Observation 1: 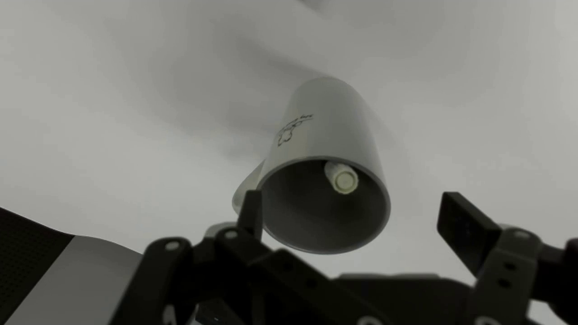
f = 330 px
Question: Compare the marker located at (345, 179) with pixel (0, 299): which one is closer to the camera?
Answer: The marker located at (345, 179)

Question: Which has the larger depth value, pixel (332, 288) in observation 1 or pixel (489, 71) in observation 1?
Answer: Pixel (489, 71) in observation 1

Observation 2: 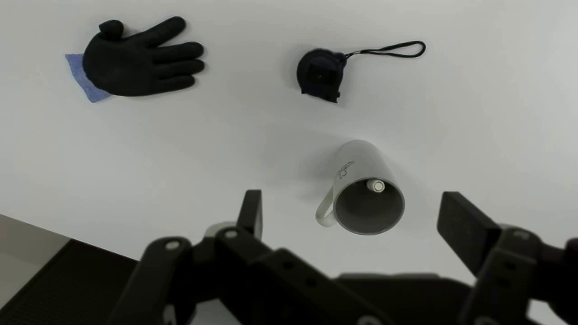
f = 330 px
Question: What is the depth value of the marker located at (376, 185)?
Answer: About 15 in

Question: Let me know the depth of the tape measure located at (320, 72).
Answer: About 17 in

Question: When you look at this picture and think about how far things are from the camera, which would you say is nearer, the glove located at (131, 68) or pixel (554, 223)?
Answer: The glove located at (131, 68)

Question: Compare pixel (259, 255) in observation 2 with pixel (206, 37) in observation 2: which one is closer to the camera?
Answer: Pixel (259, 255) in observation 2

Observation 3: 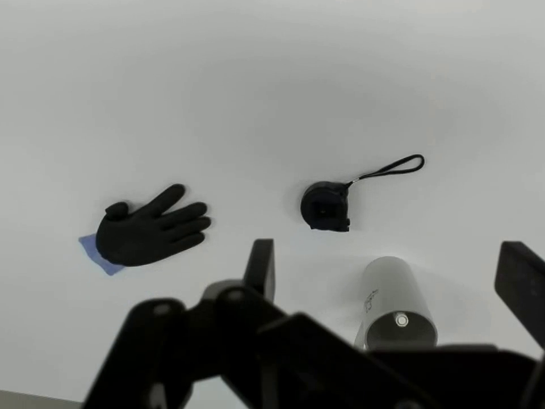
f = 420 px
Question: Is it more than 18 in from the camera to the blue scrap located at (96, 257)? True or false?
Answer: True

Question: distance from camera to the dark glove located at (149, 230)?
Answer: About 23 in

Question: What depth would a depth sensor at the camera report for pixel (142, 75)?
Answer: About 20 in

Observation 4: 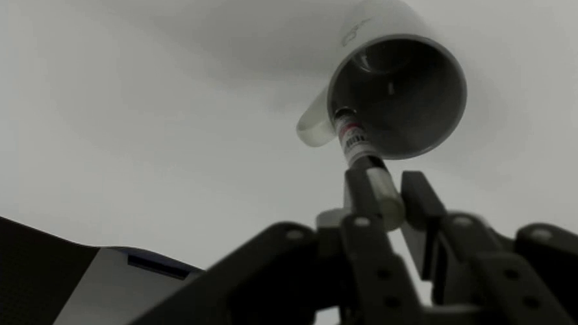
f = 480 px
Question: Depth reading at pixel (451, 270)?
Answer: About 5 in

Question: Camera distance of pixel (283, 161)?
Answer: About 19 in

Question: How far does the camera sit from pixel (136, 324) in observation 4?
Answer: About 4 in

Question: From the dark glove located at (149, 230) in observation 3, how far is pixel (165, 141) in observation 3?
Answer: About 5 in

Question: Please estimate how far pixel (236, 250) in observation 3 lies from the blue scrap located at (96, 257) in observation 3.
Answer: About 8 in

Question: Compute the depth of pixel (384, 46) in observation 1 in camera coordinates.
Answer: About 10 in

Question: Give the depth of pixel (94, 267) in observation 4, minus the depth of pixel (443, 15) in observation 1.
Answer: 25 in

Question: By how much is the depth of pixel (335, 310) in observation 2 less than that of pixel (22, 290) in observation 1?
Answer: 23 in

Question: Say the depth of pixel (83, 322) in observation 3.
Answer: About 27 in

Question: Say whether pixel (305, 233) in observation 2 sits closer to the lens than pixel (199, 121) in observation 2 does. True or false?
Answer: False

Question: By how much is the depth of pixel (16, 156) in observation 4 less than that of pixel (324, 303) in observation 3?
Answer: 5 in

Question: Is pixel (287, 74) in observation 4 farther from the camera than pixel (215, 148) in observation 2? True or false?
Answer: False

